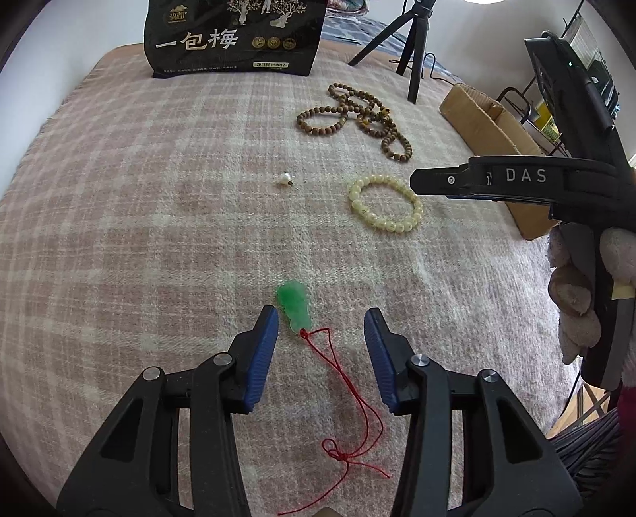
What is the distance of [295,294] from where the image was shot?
0.141 m

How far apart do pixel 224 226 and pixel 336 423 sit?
13.8cm

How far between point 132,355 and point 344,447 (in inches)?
5.22

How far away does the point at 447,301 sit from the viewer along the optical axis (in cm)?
16.1

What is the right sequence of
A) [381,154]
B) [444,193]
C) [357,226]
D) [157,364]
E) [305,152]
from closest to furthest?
[157,364] < [444,193] < [357,226] < [305,152] < [381,154]

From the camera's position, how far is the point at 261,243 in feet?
0.493

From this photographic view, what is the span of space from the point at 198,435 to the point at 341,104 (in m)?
0.291

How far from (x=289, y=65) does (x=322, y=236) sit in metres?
0.257

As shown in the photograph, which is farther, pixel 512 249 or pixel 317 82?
pixel 317 82

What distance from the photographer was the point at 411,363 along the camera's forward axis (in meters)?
0.073

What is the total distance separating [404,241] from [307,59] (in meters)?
0.269

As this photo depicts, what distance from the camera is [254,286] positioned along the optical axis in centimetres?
13.8

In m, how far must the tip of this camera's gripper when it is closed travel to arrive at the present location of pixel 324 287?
0.021

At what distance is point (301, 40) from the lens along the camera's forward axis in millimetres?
225

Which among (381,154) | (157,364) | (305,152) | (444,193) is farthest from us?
(381,154)

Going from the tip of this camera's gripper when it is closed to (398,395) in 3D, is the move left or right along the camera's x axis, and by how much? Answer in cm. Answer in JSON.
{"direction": "right", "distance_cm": 2.4}

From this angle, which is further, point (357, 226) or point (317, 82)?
point (317, 82)

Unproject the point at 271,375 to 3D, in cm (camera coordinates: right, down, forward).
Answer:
(-2.6, 6.7, 11.9)

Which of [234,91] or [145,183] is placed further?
[234,91]

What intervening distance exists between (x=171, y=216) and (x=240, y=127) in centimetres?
10.7

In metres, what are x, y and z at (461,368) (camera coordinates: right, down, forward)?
(0.103, 0.085, 0.141)

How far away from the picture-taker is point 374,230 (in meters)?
0.173

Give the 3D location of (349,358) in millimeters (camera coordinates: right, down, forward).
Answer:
(18, 63, 131)

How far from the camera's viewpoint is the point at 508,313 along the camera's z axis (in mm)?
172

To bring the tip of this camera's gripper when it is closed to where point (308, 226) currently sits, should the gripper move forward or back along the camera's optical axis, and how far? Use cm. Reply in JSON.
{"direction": "forward", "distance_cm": 3.3}

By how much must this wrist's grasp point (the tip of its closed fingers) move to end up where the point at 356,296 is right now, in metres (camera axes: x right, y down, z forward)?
(0.023, -0.007, 0.019)

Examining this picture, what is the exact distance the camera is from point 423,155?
23.6 cm
